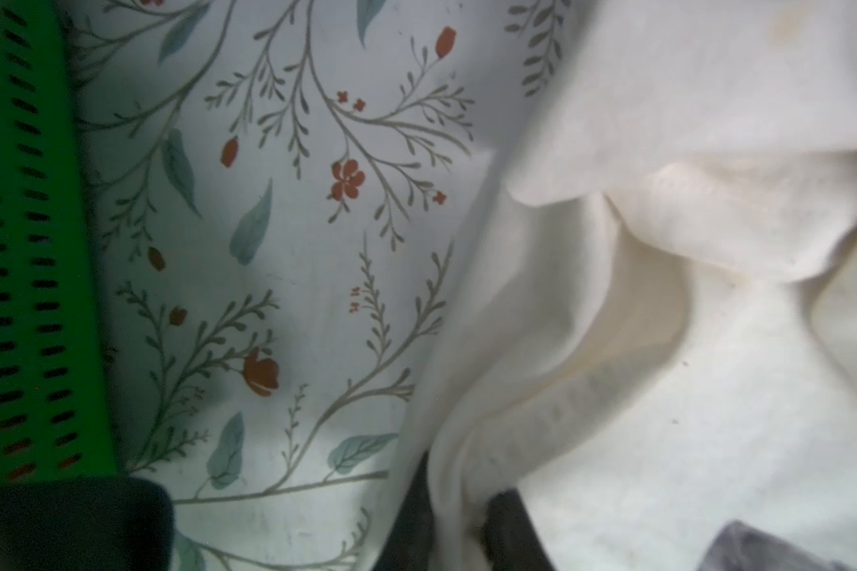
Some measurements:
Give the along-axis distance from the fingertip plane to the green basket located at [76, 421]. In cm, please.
2
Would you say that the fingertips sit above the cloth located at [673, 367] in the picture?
no
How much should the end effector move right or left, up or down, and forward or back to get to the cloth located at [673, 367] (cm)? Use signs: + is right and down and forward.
[+6, -3, +0]
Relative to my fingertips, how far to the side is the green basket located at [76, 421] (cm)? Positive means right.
-14
